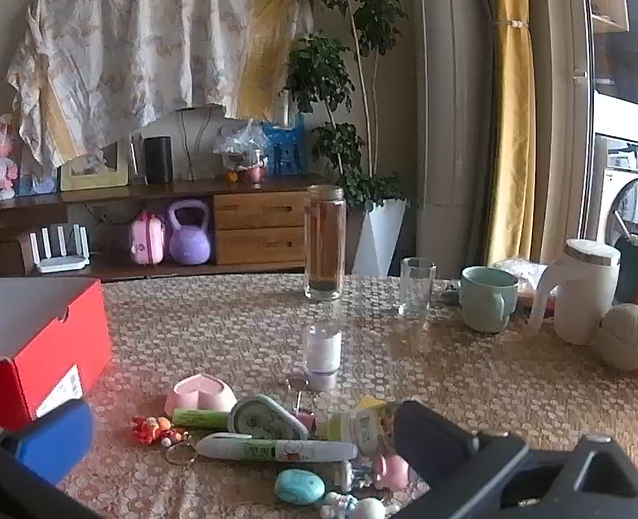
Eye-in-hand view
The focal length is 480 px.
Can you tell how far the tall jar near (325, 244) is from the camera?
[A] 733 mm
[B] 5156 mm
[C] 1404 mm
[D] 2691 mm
A
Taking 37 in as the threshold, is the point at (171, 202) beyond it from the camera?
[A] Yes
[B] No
A
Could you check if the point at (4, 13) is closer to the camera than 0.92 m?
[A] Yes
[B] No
B
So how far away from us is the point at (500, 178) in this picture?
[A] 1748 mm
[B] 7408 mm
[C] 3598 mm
A
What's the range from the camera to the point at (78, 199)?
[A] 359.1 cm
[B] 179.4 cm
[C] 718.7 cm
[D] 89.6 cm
B
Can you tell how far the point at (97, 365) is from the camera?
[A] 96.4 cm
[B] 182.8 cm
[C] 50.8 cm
C
